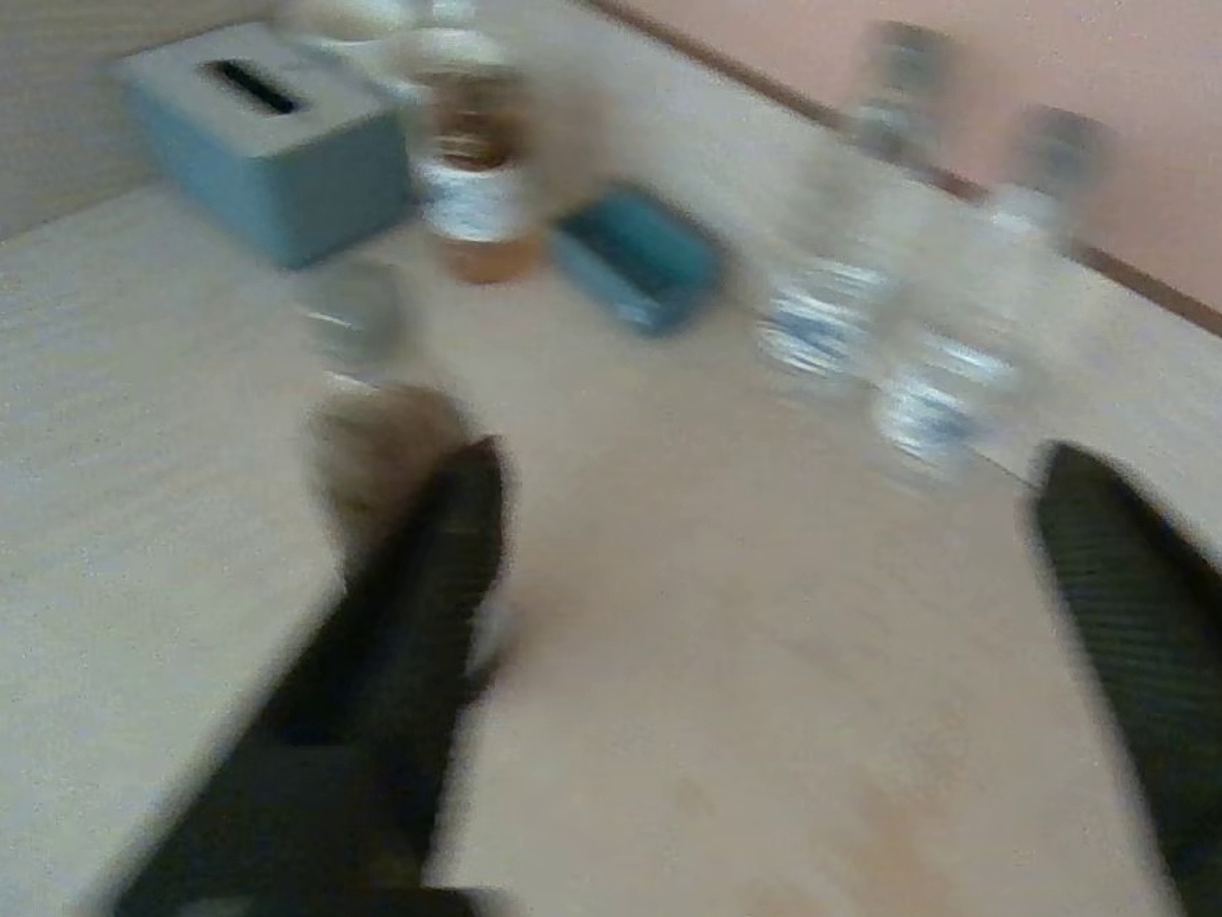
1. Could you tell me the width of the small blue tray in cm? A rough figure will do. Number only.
8
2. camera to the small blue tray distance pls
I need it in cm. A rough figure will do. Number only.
63
